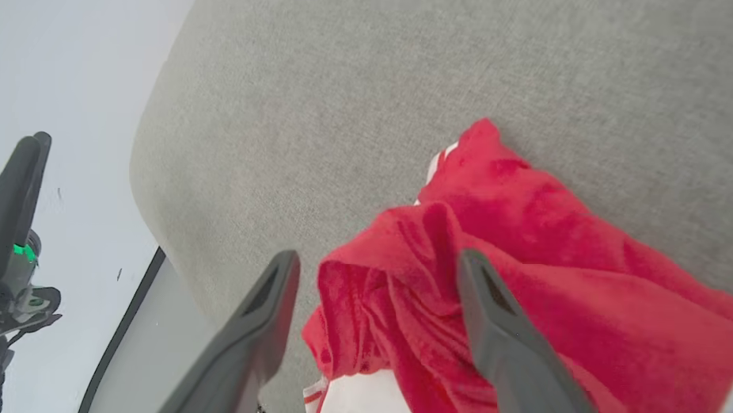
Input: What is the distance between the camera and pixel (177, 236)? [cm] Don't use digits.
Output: Thirty-six centimetres
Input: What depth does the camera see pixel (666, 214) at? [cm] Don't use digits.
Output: Fourteen centimetres
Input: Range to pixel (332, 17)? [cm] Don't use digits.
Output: Twenty-seven centimetres
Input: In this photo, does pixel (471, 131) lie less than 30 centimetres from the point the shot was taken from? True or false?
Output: True
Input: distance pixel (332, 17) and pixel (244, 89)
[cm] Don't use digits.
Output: Ten centimetres
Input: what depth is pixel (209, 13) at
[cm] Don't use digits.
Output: Forty centimetres
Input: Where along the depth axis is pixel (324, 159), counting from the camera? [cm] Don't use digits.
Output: Twenty-five centimetres
